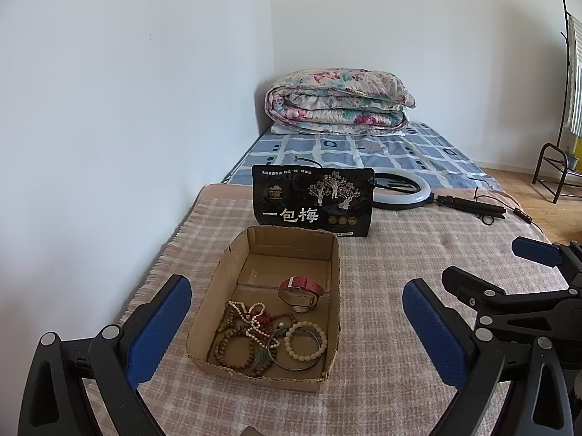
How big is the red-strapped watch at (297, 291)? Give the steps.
True size ≈ 5.8 cm
Opposite edges: (282, 281), (316, 304)
Size in the image = √((316 - 282)² + (304 - 281)²) = 41 px
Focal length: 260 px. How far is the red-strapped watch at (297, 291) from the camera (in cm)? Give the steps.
Distance = focal length · true size / size in the image = 260 · 5.8 / 41 = 36.8 cm
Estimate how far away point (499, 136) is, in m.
1.51
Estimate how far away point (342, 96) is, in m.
1.14
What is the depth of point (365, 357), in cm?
28.9
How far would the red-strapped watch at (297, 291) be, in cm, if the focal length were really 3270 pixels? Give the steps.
Distance = focal length · true size / size in the image = 3270 · 5.8 / 41 = 462.6 cm
